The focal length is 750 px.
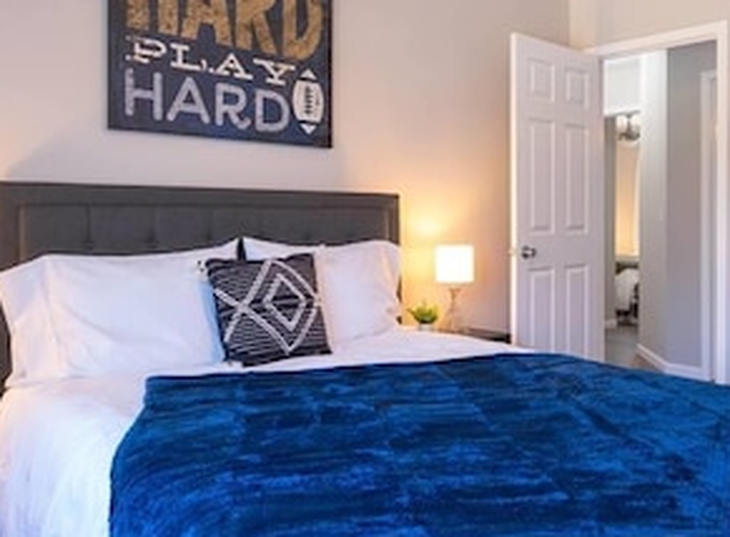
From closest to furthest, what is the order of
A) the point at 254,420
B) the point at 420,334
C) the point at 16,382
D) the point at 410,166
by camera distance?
the point at 254,420 < the point at 16,382 < the point at 420,334 < the point at 410,166

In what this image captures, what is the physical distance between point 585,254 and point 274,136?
1.92m

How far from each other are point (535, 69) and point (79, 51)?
2.12 metres

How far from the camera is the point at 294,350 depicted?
2.75m

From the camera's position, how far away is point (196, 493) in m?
1.46

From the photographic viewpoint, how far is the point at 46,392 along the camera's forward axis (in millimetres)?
2418

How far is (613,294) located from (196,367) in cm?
612

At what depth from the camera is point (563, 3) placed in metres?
4.46

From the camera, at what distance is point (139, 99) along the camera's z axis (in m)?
3.05

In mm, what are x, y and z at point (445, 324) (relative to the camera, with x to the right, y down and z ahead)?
(435, 289, 3901)

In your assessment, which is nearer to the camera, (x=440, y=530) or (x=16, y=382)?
(x=440, y=530)

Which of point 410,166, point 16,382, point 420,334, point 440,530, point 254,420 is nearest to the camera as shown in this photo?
point 440,530

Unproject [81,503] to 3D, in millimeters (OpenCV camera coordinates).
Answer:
(-589, 507, 1850)

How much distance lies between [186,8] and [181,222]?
830 mm

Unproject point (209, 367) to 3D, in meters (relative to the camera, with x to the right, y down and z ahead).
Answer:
(-0.48, 0.32, 2.65)

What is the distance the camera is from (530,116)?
3.83 metres

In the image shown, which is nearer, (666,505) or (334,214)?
(666,505)

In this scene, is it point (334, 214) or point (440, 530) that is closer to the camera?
point (440, 530)

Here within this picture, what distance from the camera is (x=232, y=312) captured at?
272 centimetres

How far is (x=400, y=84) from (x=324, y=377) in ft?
6.23

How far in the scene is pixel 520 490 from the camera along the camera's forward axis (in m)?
1.33

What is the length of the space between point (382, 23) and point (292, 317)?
1682 millimetres

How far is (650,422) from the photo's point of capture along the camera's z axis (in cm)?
167
